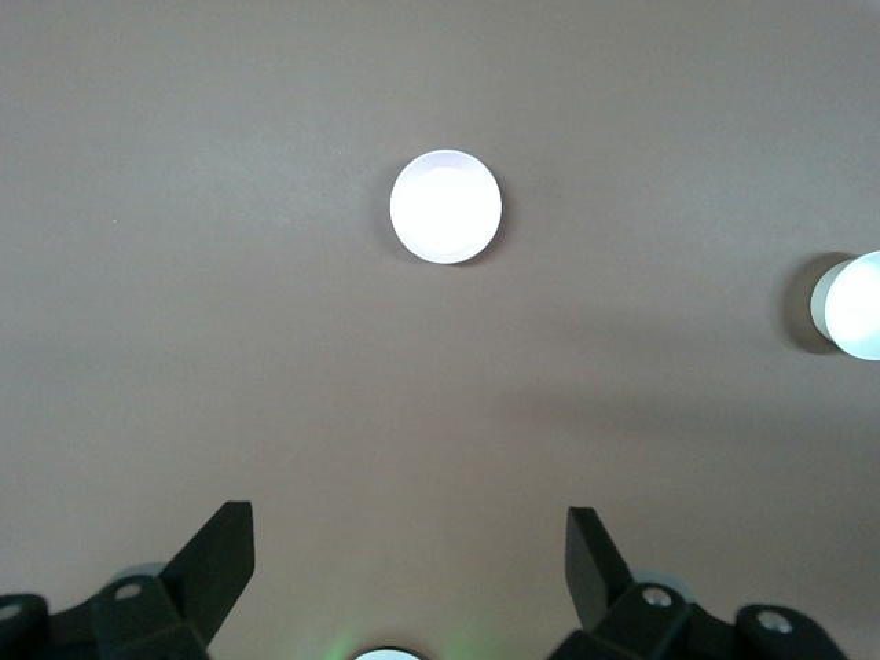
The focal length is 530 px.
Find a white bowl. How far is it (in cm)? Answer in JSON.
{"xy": [855, 307], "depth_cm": 58.7}
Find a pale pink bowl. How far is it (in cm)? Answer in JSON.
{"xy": [446, 206], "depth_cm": 61.0}
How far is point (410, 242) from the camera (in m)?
0.593
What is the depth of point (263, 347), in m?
0.650
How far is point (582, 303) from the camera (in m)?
0.622
